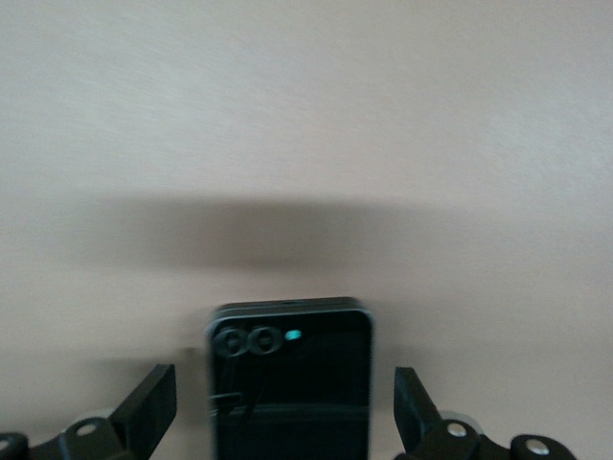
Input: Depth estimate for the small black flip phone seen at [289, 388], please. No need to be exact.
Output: It's 0.15 m away.
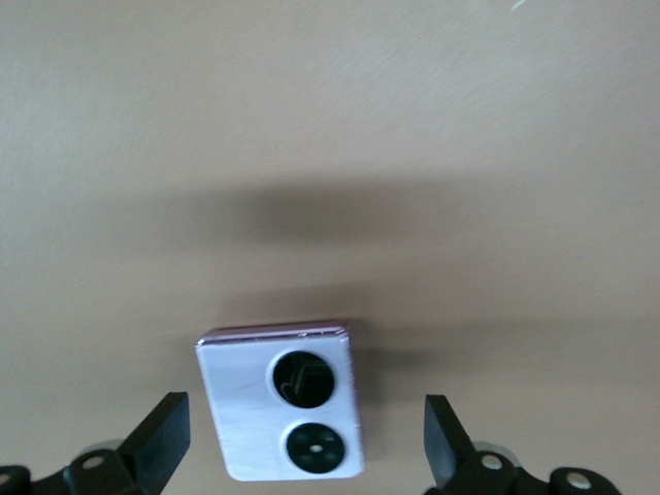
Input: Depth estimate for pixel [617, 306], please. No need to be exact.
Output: It's 0.18 m away.
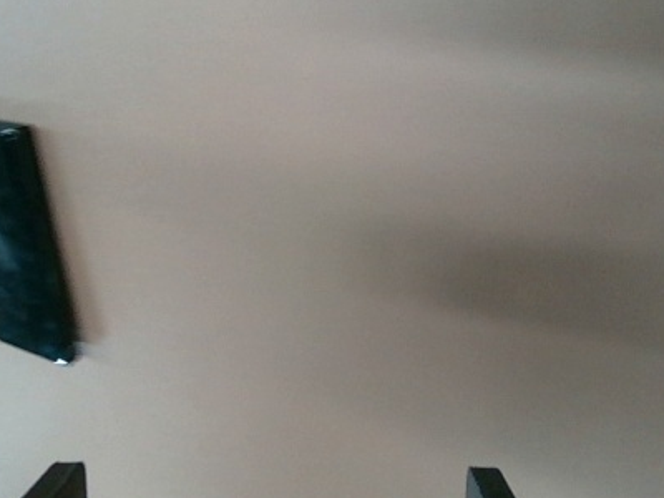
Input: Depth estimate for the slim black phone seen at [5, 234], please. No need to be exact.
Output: It's 0.38 m away.
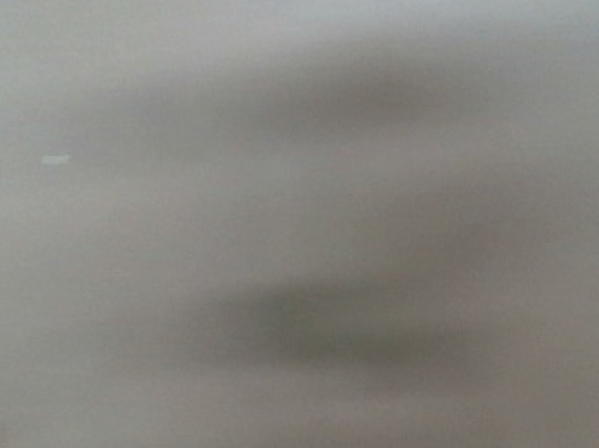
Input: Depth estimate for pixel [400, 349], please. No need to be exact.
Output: It's 0.28 m away.
